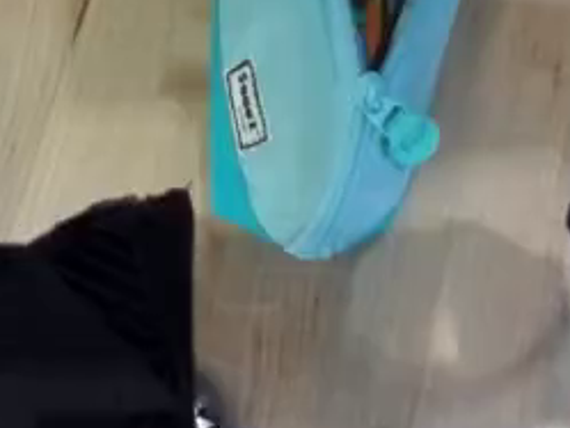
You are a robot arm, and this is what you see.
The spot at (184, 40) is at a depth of 0.369 m.
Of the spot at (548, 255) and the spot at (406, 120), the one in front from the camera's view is the spot at (406, 120).
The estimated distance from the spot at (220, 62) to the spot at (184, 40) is 0.042 m.
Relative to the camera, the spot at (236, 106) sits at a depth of 0.322 m.
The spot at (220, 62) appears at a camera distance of 0.336 m.
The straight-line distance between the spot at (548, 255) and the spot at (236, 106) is 0.145 m.
